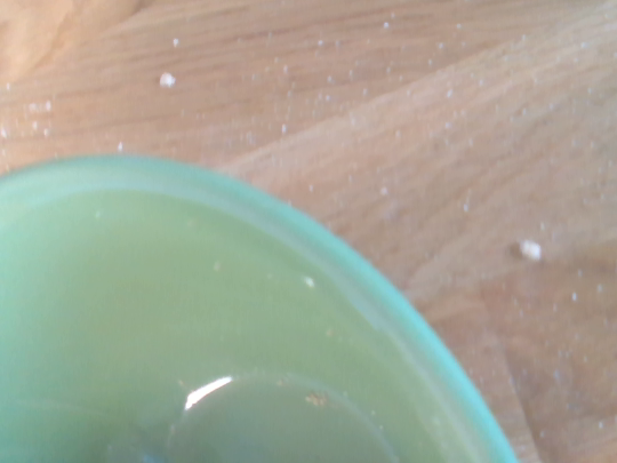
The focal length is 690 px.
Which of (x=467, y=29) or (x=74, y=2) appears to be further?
(x=74, y=2)

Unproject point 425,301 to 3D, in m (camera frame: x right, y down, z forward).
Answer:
(0.028, 0.017, 0.166)

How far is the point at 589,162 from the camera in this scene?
15.3 cm

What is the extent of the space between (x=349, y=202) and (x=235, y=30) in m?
0.057

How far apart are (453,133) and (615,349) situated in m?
0.060

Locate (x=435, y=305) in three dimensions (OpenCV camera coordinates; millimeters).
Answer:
(30, 18, 165)

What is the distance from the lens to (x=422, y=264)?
16.6 centimetres

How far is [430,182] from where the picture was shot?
166 mm

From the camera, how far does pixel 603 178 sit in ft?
0.497

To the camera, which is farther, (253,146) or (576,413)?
(253,146)

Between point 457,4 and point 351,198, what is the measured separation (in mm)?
53

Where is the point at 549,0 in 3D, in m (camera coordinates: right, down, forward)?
(0.054, -0.052, 0.156)

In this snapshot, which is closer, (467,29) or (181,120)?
(467,29)

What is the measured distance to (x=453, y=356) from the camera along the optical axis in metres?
0.162

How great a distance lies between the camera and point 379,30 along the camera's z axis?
171mm

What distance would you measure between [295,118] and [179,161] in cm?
3.6

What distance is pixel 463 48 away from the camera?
16.3cm

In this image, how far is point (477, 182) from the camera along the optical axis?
162 millimetres

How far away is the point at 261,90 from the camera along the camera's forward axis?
0.183 metres

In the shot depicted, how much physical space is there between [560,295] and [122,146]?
12.4 centimetres
